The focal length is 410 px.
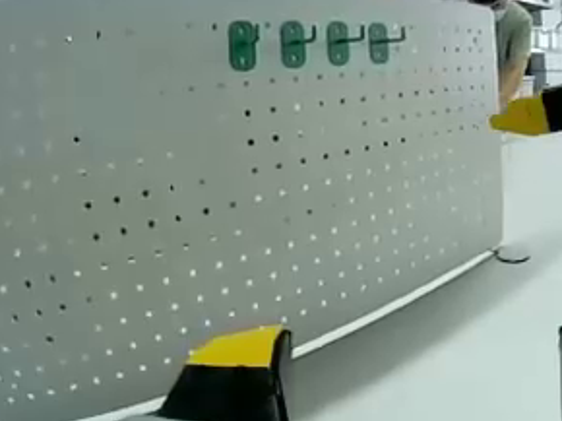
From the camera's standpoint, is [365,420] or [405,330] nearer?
[365,420]

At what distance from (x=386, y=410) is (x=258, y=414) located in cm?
29.7

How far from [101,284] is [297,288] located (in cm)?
19.4

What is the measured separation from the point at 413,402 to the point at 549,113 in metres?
0.27

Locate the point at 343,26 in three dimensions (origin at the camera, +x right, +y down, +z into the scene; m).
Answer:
(0.056, -0.182, 0.376)

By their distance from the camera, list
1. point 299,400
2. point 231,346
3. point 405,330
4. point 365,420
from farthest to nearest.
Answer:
point 405,330
point 299,400
point 365,420
point 231,346

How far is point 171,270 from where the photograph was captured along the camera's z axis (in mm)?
357

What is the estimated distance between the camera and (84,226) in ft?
1.04

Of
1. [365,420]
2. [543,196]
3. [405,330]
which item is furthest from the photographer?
[543,196]

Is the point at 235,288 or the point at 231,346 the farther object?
the point at 235,288

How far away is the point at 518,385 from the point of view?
305 millimetres

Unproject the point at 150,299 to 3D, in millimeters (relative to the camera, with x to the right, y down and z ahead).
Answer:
(-122, 81, 353)

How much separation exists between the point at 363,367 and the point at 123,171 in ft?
0.94

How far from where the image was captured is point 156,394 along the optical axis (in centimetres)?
37.0

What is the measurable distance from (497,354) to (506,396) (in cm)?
6.6

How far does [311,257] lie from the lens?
0.42 metres

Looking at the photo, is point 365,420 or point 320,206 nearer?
point 365,420

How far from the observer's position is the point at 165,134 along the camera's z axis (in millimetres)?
332

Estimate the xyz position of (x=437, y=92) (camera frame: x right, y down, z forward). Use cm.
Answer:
(18.3, -14.1, 44.8)

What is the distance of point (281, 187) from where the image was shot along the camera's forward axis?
38.8 centimetres

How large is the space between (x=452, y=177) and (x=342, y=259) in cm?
18.6

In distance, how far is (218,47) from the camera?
1.089 ft

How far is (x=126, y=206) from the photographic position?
0.33 m
